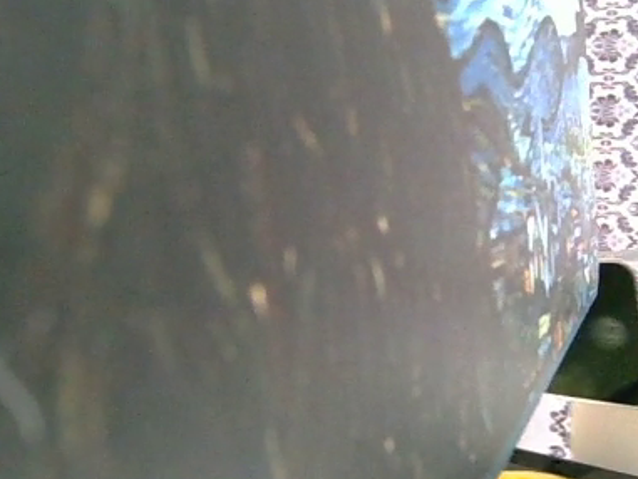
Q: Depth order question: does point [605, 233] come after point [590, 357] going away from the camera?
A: Yes
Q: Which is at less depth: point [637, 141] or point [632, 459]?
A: Point [632, 459]
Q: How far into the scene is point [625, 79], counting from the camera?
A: 60.6 cm
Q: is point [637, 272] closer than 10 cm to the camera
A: No
